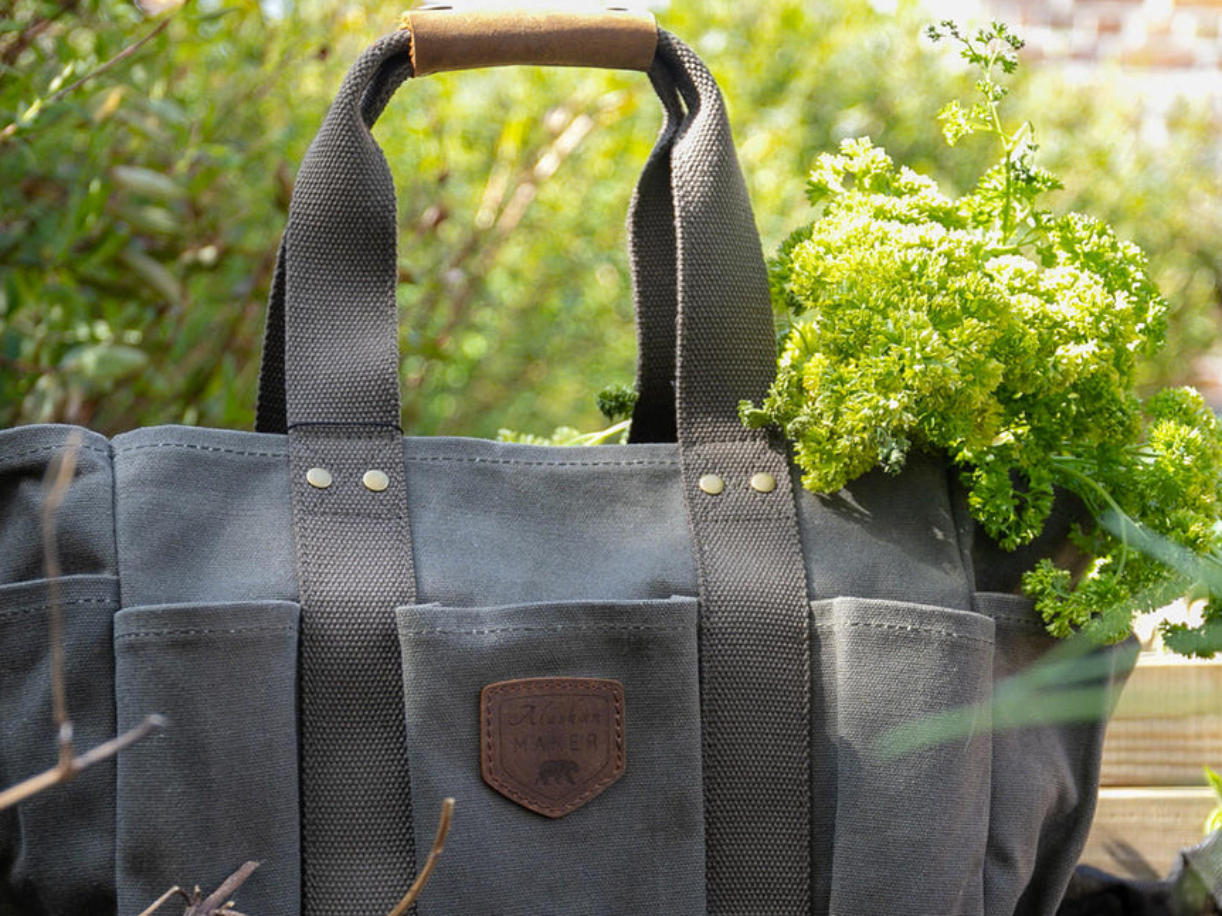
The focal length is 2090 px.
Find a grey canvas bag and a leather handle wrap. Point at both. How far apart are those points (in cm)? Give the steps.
Grey canvas bag: pixel (481, 682), depth ≈ 85.7 cm
Leather handle wrap: pixel (529, 38), depth ≈ 94.2 cm
Offset in the image plane ≈ 28.9 cm
Depth offset = 94.2 − 85.7 = 8.5 cm
Straight-line distance = √(offset in the image plane² + depth offset²) = √(28.9² + 8.5²) = 30.1 cm
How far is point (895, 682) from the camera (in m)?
0.889
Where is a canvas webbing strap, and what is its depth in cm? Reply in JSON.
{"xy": [349, 600], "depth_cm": 86.2}
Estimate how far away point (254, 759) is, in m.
0.839
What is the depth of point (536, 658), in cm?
86.1
